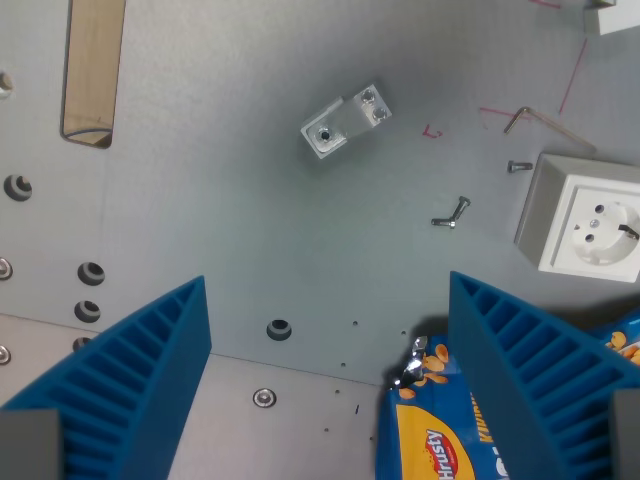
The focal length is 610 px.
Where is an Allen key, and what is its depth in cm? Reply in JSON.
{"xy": [523, 110], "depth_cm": 38.1}
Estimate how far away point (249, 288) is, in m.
0.432
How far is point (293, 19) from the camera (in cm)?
35.7
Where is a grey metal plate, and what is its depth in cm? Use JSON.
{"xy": [210, 185], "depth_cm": 39.9}
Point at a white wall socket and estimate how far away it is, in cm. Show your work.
Pixel: (578, 229)
Edges: (575, 274), (589, 160)
Span in pixels = sqrt((589 - 575)^2 + (274 - 160)^2) = 115 px
Actual span ≈ 7.2 cm
Distance = focal length * actual span / span in pixels = 610 * 7.2 / 115 = 38.2 cm
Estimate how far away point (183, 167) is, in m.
0.394
